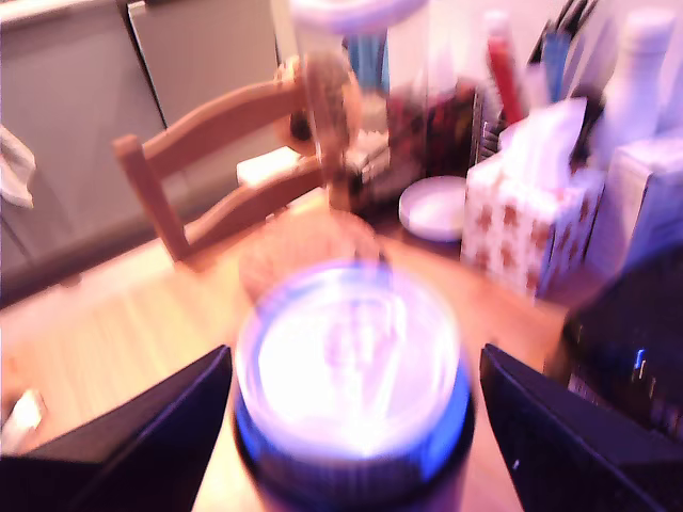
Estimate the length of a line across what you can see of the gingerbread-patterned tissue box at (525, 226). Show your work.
Real span ≈ 14.0 cm
Opposite edges: (465, 217), (588, 236)
Span in the image = sqrt((588 - 465)^2 + (236 - 217)^2) = 124 px
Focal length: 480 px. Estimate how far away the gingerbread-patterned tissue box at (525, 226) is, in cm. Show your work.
Depth = focal length * real span / span in the image = 480 * 14.0 / 124 = 54.2 cm
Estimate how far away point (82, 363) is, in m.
0.573
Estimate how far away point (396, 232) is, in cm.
68.8
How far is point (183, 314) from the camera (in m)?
0.616
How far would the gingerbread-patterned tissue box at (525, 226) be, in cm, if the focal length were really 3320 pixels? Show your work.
Depth = focal length * real span / span in the image = 3320 * 14.0 / 124 = 374.8 cm
